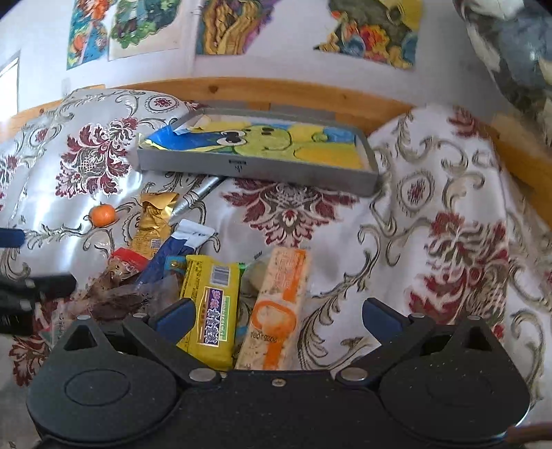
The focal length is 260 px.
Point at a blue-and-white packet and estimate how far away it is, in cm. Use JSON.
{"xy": [176, 252], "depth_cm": 25.0}
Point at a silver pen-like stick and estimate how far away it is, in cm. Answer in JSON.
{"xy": [200, 195], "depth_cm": 33.1}
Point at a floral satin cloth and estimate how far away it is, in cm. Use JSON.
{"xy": [431, 214], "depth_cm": 24.7}
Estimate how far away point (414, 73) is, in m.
0.46
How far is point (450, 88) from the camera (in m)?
0.45
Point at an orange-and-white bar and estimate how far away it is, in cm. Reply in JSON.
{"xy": [276, 311], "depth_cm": 18.4}
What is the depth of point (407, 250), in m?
0.24
